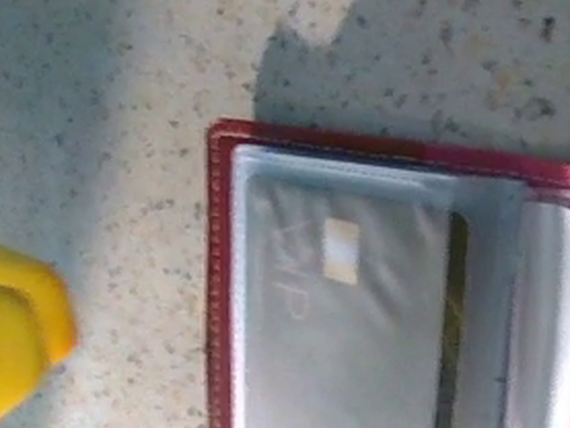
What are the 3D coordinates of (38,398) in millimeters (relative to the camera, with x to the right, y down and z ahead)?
(-86, 66, 296)

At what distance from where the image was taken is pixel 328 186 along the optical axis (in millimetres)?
144

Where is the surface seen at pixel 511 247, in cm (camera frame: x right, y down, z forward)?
(3.5, 0.5, 12.1)

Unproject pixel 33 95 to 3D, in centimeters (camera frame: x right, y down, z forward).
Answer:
(-7.5, -3.5, 26.6)

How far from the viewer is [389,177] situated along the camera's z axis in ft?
0.438

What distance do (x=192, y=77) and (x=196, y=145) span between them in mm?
15

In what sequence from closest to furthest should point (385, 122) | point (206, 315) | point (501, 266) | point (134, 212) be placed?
point (501, 266)
point (385, 122)
point (206, 315)
point (134, 212)

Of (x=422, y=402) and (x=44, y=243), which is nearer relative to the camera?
(x=422, y=402)

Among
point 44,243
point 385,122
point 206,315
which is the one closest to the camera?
point 385,122

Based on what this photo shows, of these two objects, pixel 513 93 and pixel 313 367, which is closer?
pixel 513 93

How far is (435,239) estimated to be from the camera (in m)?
0.127

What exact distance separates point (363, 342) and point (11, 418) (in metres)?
0.219

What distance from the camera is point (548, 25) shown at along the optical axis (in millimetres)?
122

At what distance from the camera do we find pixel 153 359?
0.746 ft

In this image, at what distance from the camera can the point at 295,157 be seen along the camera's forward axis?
5.97 inches

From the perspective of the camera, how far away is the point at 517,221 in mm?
121

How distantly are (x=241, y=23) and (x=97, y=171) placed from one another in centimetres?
7.8

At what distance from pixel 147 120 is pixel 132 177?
18 millimetres

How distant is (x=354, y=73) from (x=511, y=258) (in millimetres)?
52

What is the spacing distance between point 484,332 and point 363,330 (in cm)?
2.5

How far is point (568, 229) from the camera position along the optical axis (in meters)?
0.118

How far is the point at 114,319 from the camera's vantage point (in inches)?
9.54
